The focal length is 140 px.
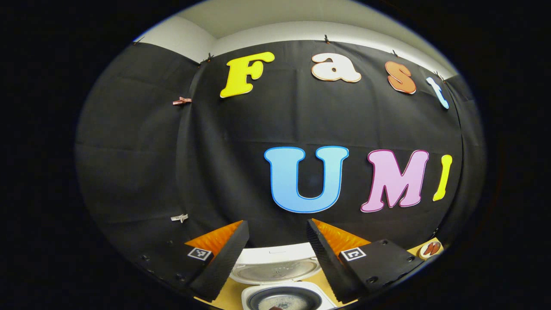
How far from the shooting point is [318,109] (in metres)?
0.504

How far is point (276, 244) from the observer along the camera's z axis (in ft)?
1.693

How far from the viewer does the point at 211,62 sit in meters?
0.653

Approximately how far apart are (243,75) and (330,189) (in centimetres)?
73.2

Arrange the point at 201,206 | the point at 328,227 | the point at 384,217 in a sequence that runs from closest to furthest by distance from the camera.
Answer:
the point at 328,227 < the point at 384,217 < the point at 201,206

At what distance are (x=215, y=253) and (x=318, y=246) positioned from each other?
0.086 m

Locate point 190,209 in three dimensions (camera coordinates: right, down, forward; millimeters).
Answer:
(-460, 319, 589)

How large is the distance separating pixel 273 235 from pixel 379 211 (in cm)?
48.2

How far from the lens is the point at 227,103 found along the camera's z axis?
1.950 feet

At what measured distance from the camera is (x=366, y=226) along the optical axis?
0.426 m

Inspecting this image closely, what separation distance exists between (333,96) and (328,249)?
0.589m

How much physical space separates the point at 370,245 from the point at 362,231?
1.826ft

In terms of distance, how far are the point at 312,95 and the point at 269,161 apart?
36.1 centimetres

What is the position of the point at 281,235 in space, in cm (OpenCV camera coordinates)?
(2.4, 38.9, 51.6)

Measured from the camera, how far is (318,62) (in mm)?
493

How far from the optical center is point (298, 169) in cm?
52.2

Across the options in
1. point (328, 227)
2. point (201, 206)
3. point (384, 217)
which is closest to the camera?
point (328, 227)

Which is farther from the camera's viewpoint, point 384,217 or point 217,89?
point 217,89

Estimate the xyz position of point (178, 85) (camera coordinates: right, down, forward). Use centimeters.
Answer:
(-58.1, -49.1, 55.4)

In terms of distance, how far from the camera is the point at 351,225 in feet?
1.472

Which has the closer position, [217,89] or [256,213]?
[256,213]

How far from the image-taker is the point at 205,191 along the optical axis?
1.968ft

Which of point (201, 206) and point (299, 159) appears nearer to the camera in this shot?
point (299, 159)
